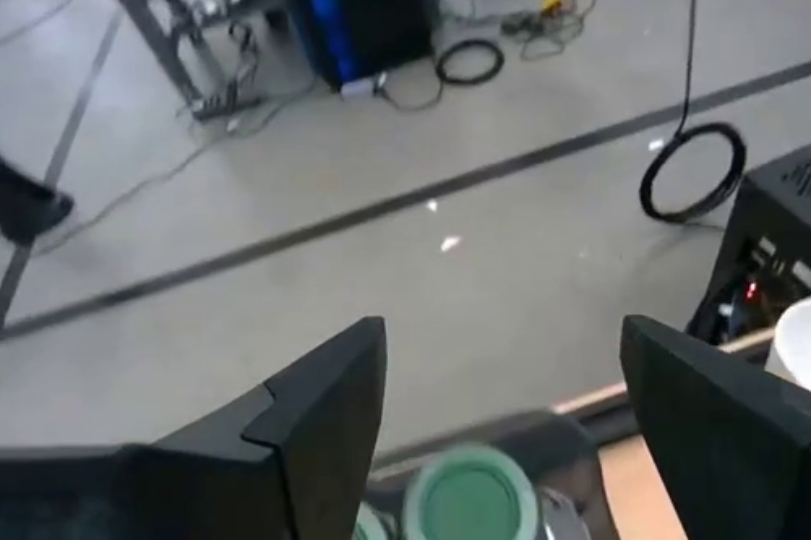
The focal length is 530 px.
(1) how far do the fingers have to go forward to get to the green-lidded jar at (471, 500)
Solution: 3.8 cm
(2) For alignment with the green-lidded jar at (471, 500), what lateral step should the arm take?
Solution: 0.3 cm left
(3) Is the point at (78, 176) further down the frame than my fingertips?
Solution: no
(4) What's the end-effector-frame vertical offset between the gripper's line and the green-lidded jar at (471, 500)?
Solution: 8.0 cm down
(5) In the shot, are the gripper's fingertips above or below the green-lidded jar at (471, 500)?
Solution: above
